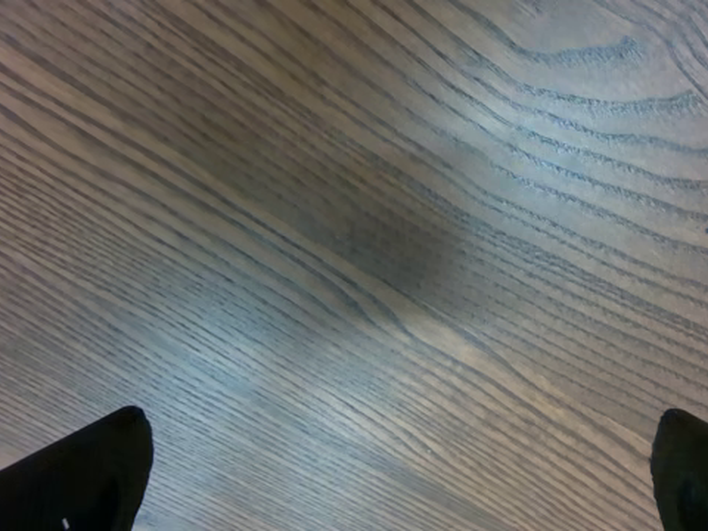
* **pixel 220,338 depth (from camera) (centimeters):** 20
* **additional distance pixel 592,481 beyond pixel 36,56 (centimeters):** 4
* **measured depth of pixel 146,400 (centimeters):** 22
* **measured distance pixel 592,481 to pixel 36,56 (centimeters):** 28
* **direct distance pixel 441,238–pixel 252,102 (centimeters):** 8
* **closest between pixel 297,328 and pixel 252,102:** pixel 252,102
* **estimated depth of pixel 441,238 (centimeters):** 18
